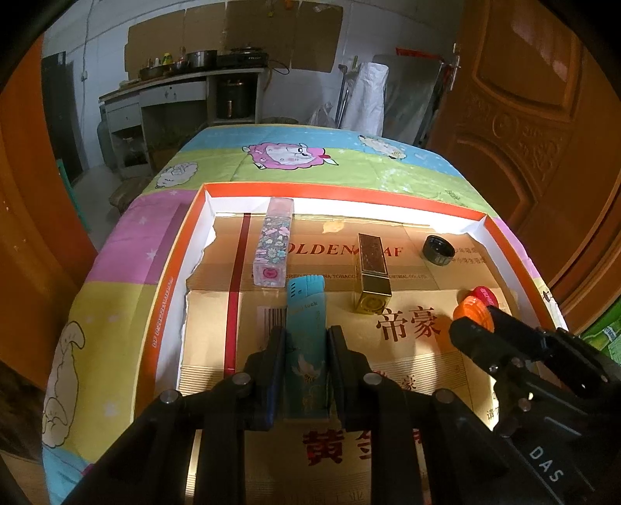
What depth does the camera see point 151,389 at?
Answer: 85mm.
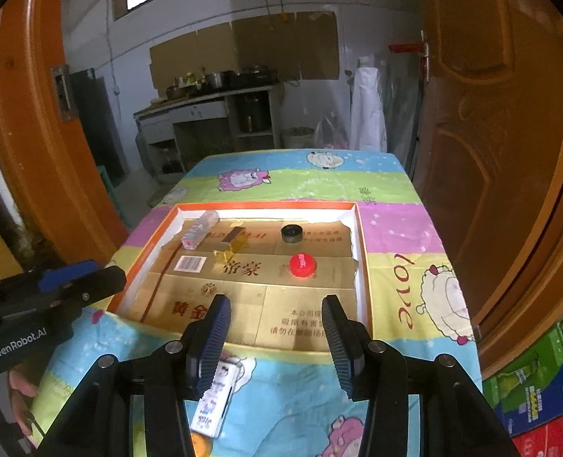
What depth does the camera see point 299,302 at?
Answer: 257mm.
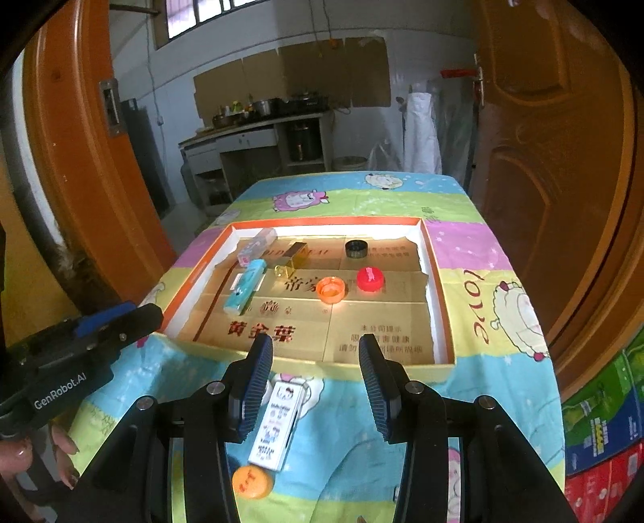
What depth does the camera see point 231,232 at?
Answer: 391mm.
